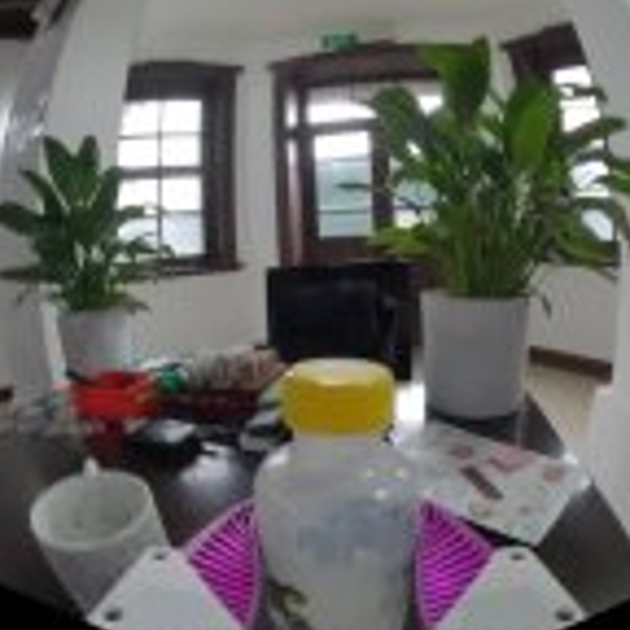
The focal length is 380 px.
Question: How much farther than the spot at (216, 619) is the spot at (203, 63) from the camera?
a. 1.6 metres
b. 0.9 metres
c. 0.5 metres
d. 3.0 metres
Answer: d

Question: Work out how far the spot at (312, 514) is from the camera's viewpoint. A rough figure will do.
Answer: 0.1 metres

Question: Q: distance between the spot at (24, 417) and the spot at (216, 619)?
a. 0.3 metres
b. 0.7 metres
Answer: b

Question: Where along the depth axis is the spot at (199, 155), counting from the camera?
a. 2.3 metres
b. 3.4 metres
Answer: b

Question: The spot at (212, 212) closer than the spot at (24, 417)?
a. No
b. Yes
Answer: a

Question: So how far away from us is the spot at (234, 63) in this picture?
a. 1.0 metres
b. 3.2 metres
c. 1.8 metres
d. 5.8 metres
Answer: b

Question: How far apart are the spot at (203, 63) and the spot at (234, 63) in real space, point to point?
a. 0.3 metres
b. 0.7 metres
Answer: a

